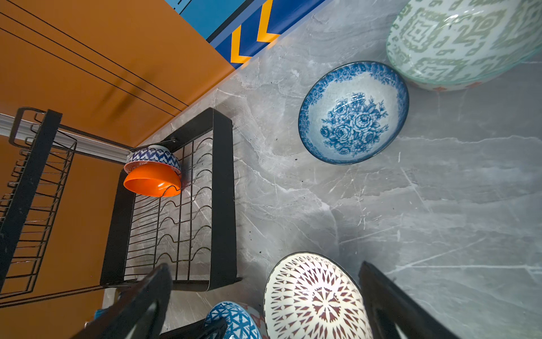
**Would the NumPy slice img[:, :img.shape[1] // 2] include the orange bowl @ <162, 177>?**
yes

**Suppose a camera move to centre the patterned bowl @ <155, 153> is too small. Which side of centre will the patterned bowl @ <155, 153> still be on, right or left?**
left

